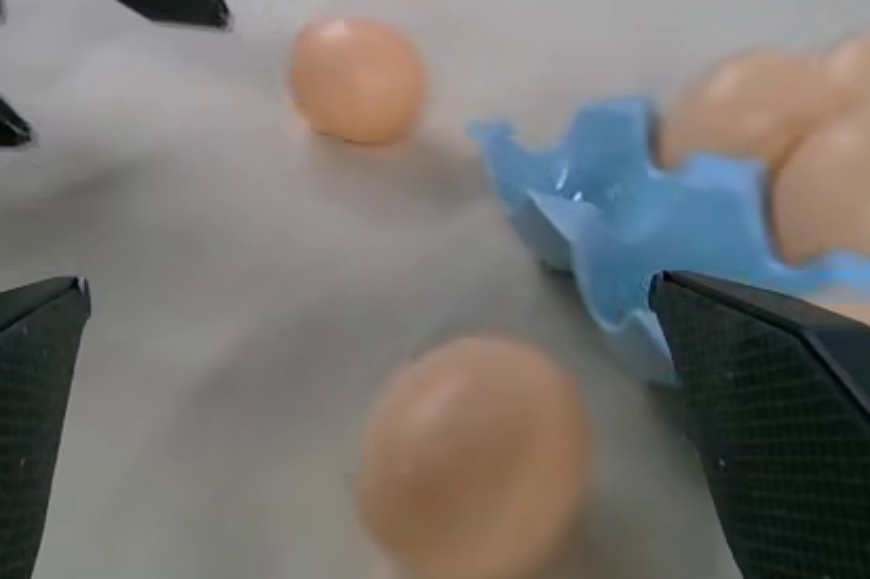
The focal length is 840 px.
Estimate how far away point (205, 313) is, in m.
0.22
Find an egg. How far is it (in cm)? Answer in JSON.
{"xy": [478, 442], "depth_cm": 14.0}
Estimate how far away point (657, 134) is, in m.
0.24
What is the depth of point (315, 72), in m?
0.27
